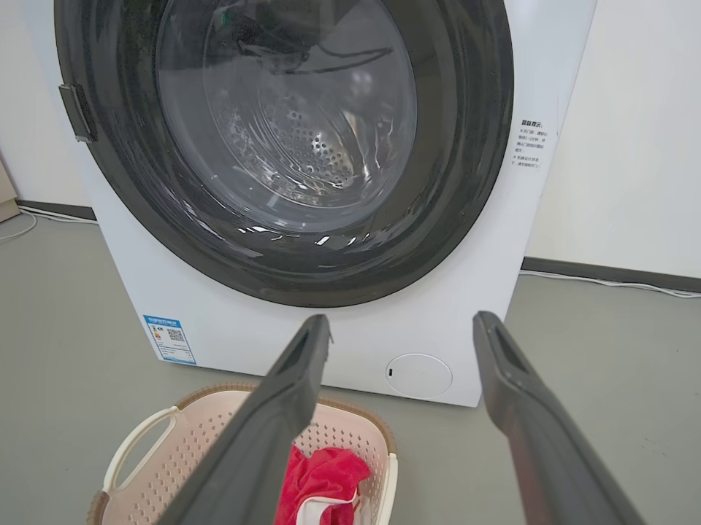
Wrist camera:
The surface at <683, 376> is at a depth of 70 centimetres.
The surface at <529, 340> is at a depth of 82 centimetres.
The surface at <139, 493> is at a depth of 43 centimetres.
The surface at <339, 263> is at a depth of 51 centimetres.
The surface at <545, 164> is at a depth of 40 centimetres.
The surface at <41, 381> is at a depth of 76 centimetres.
